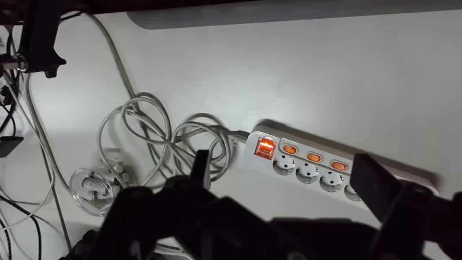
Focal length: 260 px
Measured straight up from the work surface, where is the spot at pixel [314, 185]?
roughly 0.039 m
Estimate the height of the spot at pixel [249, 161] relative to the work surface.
roughly 0.038 m
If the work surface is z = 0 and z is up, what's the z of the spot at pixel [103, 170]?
roughly 0.021 m
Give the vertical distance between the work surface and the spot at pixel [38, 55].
roughly 0.180 m
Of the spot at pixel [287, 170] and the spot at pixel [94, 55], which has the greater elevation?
the spot at pixel [287, 170]
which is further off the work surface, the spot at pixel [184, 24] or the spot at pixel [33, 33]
the spot at pixel [33, 33]
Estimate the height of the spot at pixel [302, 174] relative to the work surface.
roughly 0.021 m
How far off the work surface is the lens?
roughly 0.472 m
